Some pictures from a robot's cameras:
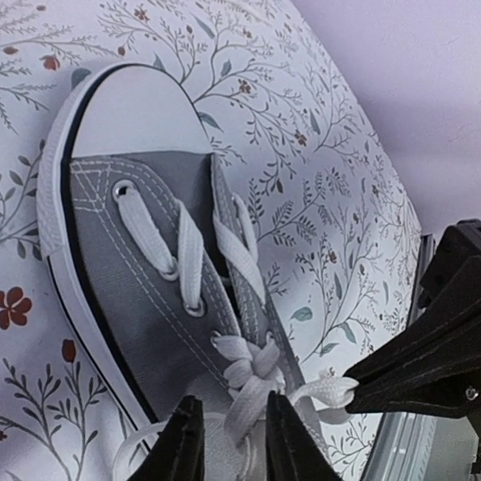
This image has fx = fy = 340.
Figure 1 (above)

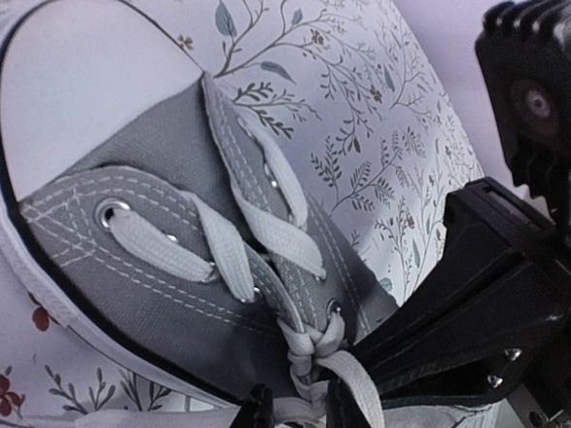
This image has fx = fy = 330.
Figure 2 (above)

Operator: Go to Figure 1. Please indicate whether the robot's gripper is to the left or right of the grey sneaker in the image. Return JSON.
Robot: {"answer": "right"}
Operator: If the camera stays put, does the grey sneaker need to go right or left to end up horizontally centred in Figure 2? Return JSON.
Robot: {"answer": "right"}
